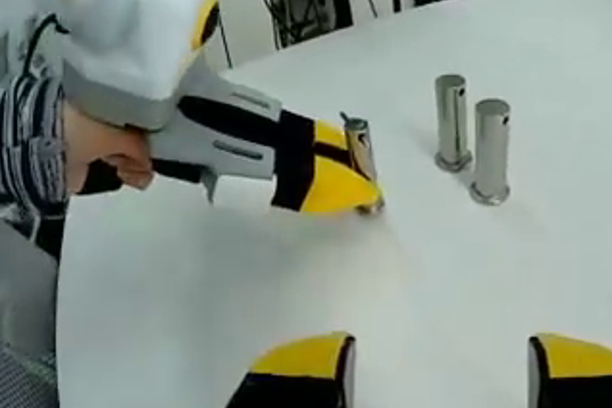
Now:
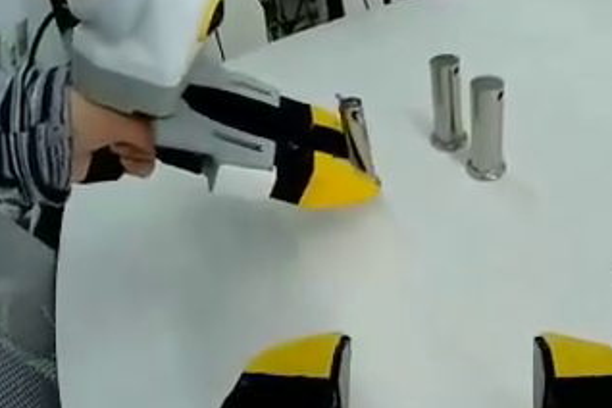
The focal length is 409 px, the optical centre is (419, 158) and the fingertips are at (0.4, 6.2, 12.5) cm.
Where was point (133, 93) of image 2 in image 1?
[125, 106]
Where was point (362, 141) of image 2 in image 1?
[367, 160]
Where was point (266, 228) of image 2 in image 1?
[267, 242]
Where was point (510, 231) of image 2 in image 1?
[513, 256]
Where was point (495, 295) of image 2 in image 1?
[495, 320]
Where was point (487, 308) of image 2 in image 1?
[487, 332]
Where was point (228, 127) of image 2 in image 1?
[227, 136]
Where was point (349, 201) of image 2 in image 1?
[352, 210]
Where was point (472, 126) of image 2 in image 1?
[476, 148]
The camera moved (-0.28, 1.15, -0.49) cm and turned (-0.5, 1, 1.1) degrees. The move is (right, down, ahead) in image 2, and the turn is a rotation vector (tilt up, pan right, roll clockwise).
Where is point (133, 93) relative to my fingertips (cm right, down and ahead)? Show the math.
Same point in image 1: (125, 106)
Lens distortion: too large to triangulate
Depth by eye: about 14.6 cm
Right of the camera: about -12.6 cm
Down from the camera: about -2.9 cm
Offset = (right, down, depth) - fingertips = (-12.6, -2.9, 14.6) - (0.4, 6.2, 12.5) = (-13.0, -9.1, 2.1) cm
Between the fingers? no
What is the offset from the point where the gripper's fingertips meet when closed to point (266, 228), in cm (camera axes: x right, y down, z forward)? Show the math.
Same point in image 1: (267, 242)
Lens distortion: too large to triangulate
Depth by eye: about 24.0 cm
Right of the camera: about -9.5 cm
Down from the camera: about 4.4 cm
Offset = (right, down, depth) - fingertips = (-9.5, 4.4, 24.0) - (0.4, 6.2, 12.5) = (-9.9, -1.8, 11.5) cm
Between the fingers? no
